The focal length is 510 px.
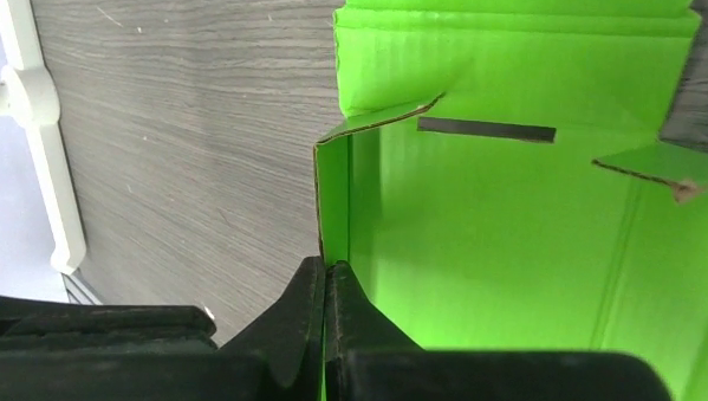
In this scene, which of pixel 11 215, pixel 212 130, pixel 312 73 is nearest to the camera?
pixel 312 73

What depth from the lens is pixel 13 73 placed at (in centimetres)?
43.1

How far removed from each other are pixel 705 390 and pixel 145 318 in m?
0.16

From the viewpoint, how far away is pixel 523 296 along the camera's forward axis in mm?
137

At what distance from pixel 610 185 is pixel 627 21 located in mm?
36

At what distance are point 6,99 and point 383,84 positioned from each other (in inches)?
17.29

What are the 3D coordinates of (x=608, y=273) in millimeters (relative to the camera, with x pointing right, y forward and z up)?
(61, 125, -18)

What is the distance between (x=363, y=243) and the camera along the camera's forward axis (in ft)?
0.49

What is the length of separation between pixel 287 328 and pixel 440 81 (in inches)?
2.83

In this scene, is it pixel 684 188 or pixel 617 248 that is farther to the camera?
pixel 617 248

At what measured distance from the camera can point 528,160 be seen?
127 mm

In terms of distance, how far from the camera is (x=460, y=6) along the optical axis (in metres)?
0.12

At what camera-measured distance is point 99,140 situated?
0.40 meters

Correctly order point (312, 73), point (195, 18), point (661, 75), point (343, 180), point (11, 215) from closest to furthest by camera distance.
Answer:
1. point (661, 75)
2. point (343, 180)
3. point (312, 73)
4. point (195, 18)
5. point (11, 215)

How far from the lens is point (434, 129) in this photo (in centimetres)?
13.3

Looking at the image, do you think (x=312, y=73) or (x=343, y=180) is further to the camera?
(x=312, y=73)

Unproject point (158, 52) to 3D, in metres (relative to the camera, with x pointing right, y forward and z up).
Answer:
(-0.111, 0.287, 0.084)

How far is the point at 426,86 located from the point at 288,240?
5.44 inches

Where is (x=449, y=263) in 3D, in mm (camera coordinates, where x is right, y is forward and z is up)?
(26, 143, -17)

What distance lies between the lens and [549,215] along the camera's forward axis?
12.9cm

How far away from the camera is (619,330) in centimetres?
12.6

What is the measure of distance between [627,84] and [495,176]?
0.04 metres
